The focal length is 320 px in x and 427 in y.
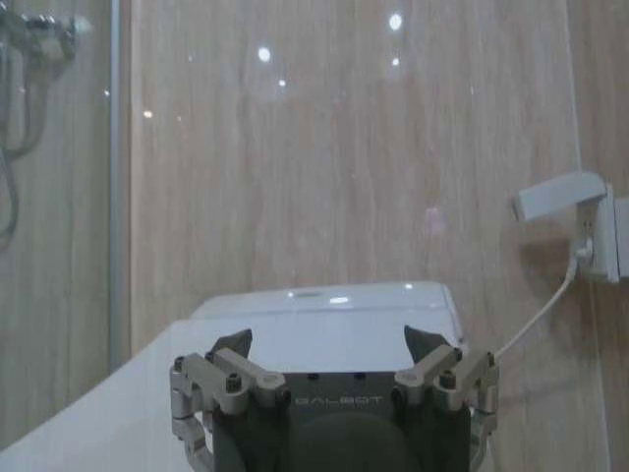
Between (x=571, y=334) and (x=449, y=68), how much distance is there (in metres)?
0.521

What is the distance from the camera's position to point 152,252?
2.798 ft

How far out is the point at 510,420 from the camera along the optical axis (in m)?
0.651

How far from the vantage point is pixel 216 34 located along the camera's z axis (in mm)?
864

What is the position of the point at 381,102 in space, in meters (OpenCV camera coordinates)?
(0.153, -0.259, 0.776)

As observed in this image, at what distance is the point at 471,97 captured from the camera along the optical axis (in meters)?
0.738

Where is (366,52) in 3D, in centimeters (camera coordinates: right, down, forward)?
(11.6, -36.1, 79.2)

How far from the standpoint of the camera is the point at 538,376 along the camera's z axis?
0.660m

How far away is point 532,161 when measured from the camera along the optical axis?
0.704 m

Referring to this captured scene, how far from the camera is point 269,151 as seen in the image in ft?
2.692

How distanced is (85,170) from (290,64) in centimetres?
59.2

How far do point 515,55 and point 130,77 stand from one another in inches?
39.96

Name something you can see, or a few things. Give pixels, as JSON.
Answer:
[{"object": "lid", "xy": [129, 414]}]

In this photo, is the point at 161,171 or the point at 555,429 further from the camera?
the point at 161,171

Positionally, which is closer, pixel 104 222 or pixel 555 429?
pixel 555 429

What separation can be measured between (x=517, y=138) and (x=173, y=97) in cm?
89.0

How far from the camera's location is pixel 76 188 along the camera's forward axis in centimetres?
82.1
